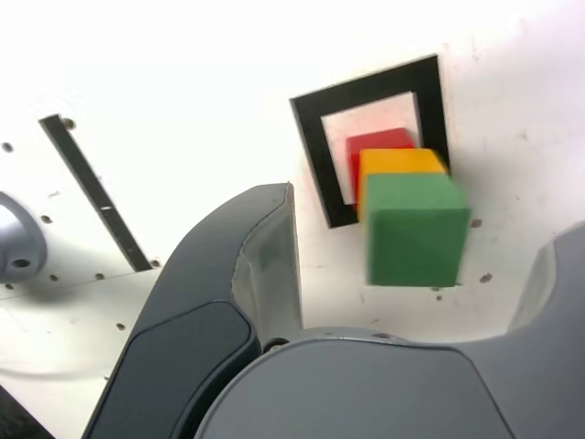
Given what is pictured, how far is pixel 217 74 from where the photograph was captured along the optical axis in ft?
0.792

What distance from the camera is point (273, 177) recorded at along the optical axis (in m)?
0.274

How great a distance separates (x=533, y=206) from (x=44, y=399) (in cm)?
59.7

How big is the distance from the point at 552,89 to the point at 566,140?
0.124 feet

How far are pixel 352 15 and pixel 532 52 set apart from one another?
0.112 metres

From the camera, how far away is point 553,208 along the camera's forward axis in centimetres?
26.0

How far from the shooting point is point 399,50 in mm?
222

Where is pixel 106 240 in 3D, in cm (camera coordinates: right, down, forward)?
(-16.6, 1.9, 32.2)

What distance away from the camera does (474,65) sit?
8.71 inches

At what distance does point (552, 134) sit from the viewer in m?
0.236

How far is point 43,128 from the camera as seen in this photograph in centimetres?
27.5

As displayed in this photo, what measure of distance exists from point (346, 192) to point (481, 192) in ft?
0.322

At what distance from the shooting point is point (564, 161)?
243mm

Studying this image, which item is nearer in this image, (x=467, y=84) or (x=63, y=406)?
(x=467, y=84)

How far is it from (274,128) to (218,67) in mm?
55

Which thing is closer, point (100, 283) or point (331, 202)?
point (331, 202)

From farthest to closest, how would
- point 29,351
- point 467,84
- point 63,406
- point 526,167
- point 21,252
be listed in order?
point 63,406
point 29,351
point 21,252
point 526,167
point 467,84

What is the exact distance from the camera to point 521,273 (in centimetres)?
29.1

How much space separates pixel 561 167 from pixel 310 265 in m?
0.198

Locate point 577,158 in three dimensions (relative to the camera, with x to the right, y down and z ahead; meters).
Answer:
(0.196, -0.042, 0.241)

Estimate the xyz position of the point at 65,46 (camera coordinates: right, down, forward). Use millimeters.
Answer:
(-155, -120, 243)

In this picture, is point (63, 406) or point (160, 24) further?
point (63, 406)

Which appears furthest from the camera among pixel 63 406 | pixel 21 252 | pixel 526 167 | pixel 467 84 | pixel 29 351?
pixel 63 406
